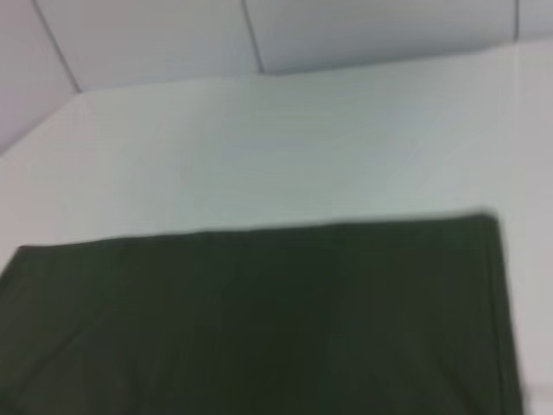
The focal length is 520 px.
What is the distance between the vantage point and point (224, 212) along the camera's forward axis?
57.7 centimetres

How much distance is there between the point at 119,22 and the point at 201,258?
21.39 inches

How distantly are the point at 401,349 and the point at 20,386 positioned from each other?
0.322 m

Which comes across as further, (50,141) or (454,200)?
(50,141)

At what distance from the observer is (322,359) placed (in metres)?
0.383

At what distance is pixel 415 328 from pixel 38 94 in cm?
81.9

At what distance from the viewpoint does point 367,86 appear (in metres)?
0.731

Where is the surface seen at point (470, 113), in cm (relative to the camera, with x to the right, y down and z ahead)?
(21.6, -10.9, 60.2)

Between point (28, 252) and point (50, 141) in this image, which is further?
point (50, 141)

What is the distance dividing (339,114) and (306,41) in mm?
185

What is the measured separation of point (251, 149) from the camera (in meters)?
0.676

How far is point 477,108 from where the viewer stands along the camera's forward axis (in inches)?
23.90

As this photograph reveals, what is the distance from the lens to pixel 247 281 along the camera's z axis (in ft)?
1.558

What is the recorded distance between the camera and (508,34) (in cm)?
73.5

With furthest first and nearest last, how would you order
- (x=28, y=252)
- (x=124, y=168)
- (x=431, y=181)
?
1. (x=124, y=168)
2. (x=28, y=252)
3. (x=431, y=181)

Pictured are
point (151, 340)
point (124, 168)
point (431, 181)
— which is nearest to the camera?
point (151, 340)

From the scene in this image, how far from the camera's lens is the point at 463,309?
385mm

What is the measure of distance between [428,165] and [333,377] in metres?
0.265

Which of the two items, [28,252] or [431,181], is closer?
[431,181]

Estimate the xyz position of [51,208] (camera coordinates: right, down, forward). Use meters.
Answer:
(-0.303, 0.000, 0.696)

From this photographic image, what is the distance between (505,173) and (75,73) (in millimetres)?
802

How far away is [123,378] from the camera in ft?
1.394

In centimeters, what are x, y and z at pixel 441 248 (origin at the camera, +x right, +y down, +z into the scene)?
(13.4, 3.3, 44.0)
